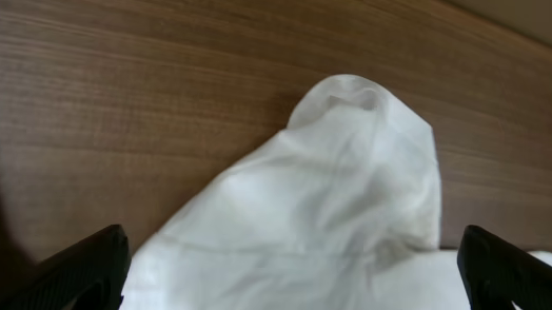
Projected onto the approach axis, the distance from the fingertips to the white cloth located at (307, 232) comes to 0.116 m.
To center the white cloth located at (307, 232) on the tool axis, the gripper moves 0.008 m right and 0.109 m down.
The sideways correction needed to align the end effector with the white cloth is 0.008 m right.
